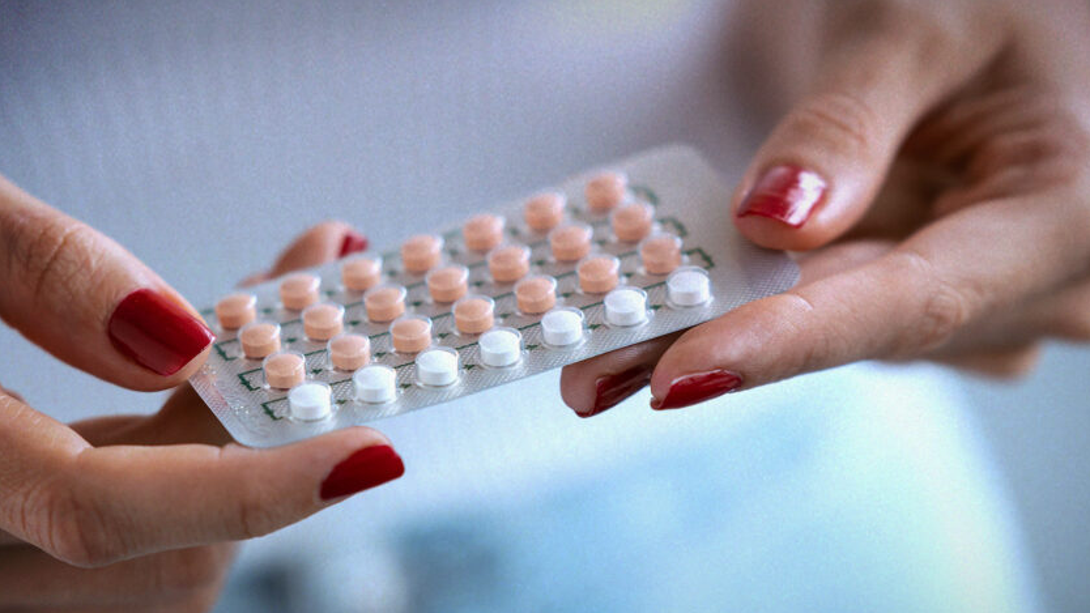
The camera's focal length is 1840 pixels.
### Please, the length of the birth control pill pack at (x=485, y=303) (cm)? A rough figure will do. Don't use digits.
nine centimetres

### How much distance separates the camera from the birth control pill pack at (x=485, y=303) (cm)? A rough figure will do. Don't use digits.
twenty-nine centimetres

